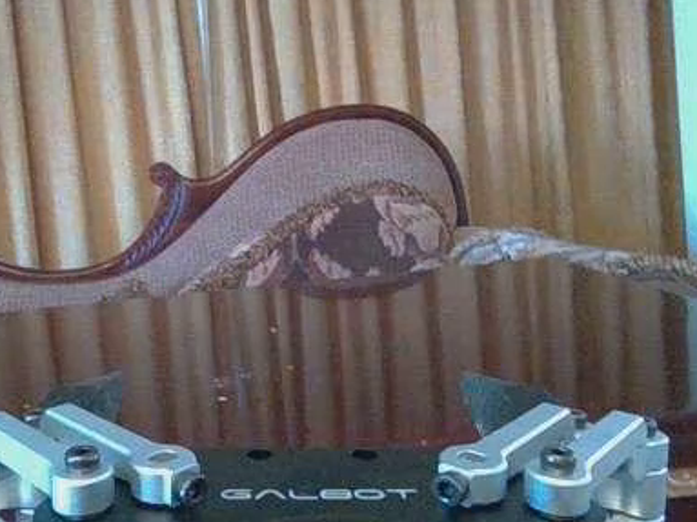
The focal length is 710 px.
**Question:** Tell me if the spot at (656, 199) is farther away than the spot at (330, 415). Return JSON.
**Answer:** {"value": true}

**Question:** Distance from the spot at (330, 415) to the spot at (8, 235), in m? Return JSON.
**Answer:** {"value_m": 2.25}

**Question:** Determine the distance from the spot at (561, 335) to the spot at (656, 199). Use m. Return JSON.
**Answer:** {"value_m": 2.36}

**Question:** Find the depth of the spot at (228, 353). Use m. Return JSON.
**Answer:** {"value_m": 0.51}

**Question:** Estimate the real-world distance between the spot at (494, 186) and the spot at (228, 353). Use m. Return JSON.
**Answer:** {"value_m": 2.21}

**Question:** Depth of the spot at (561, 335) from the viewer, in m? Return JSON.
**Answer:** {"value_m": 0.49}

